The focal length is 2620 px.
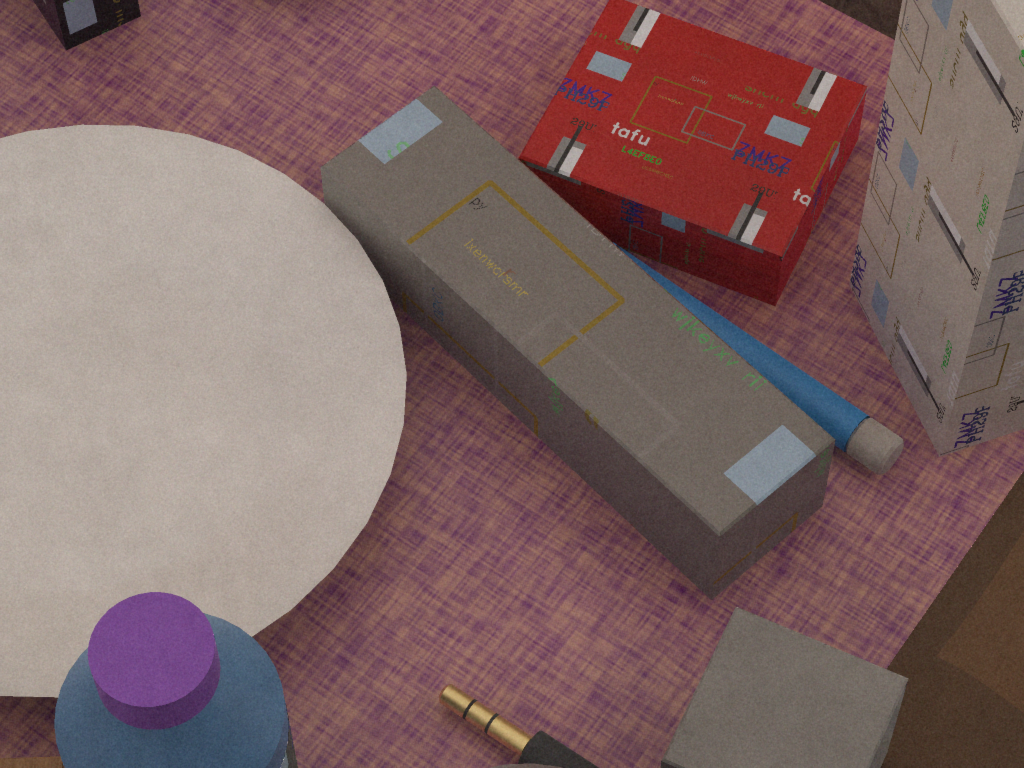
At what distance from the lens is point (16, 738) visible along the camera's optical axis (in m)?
0.738

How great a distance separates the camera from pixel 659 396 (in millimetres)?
748

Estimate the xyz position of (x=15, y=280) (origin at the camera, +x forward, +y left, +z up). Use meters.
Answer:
(0.813, 0.154, 0.032)

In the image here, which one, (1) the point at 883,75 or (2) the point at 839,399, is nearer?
(2) the point at 839,399

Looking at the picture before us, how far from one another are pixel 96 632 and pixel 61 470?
0.165 meters

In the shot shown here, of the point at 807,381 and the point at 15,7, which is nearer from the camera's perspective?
the point at 807,381

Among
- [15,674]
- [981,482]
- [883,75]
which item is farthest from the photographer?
[883,75]

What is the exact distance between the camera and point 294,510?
0.762 metres

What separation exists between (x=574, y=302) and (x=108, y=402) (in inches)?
5.72

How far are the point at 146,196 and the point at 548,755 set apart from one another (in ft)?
0.738

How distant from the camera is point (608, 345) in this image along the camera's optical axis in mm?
757

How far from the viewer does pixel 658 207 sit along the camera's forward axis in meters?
0.797

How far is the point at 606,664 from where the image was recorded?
2.457 ft

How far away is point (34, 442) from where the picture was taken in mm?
784

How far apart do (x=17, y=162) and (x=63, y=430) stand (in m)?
0.091

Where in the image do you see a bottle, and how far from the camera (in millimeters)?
(172,693), 613 millimeters

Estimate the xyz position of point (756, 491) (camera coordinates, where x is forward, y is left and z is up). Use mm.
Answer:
(732, -68, -30)

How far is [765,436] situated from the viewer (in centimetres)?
74.1
